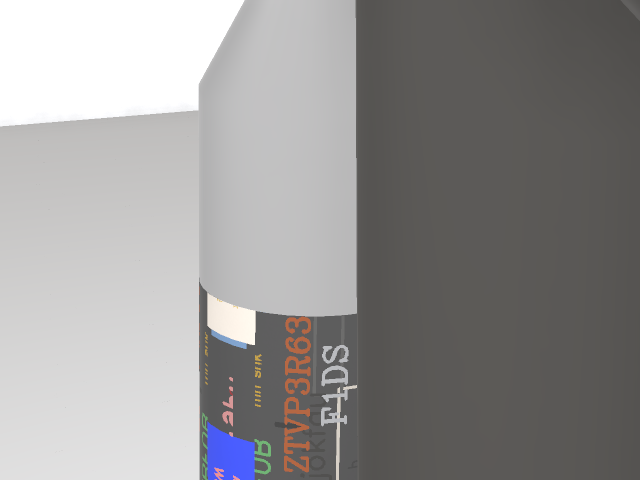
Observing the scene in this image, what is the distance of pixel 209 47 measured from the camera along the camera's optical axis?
4430mm

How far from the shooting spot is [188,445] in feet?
9.15

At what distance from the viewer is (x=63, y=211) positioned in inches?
148.28

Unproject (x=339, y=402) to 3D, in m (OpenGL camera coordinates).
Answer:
(0.007, -0.062, -0.790)

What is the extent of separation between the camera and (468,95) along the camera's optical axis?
1.393 feet

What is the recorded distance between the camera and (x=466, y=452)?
435mm

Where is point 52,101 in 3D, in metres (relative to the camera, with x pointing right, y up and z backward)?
(-0.559, 0.289, -4.339)

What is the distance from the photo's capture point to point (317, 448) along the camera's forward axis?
2.605 ft

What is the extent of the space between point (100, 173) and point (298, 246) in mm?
3260

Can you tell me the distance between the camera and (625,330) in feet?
1.42

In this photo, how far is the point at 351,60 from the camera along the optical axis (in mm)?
759

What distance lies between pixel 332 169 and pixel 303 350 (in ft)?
0.23

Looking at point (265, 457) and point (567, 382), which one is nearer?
point (567, 382)

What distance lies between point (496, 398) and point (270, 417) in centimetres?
36.7

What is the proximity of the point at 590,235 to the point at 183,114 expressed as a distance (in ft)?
13.21

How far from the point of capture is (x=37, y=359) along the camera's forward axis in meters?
3.08

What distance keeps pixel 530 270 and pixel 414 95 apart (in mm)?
44

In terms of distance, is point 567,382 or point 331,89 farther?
point 331,89

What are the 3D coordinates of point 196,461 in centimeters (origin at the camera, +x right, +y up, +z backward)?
(-16.3, -29.2, -274.0)

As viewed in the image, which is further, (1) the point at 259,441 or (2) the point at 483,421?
(1) the point at 259,441

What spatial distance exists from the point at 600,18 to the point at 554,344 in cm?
6.7
